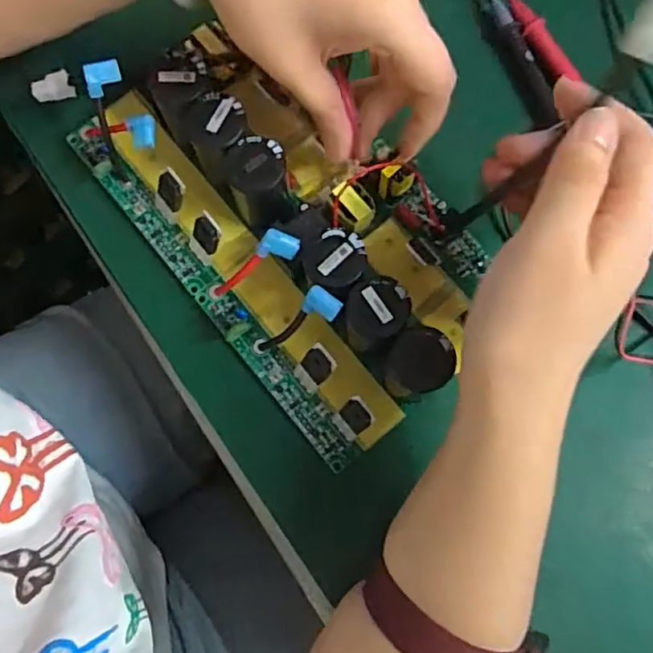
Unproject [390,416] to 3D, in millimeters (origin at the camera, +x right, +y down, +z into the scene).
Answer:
(33, 46, 310)

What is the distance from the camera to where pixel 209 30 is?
33.0cm

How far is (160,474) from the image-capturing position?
1.649 feet

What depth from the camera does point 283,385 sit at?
315 millimetres

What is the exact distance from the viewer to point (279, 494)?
307 millimetres

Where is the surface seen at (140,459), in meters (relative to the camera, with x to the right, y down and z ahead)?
(-0.151, 0.108, 0.487)

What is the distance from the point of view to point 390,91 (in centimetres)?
28.8

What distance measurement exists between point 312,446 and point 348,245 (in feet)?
0.348

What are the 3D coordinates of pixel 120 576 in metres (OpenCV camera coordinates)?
(-0.100, 0.121, 0.290)

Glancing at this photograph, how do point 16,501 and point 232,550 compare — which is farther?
point 232,550

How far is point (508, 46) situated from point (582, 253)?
198 mm

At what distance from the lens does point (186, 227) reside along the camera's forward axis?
333mm

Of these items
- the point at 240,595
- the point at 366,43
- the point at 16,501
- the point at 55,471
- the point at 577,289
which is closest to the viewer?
the point at 577,289

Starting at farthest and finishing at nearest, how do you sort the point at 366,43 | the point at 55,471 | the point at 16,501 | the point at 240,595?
the point at 240,595 > the point at 55,471 > the point at 16,501 > the point at 366,43

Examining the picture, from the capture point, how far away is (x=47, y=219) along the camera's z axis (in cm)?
76.5

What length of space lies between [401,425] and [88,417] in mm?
274

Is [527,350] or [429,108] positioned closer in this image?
[527,350]

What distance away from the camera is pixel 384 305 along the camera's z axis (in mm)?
270

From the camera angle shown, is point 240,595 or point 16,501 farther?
point 240,595

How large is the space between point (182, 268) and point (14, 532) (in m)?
0.153

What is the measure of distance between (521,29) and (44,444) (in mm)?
352

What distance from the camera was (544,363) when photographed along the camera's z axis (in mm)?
216

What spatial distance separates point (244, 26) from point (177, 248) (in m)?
0.124
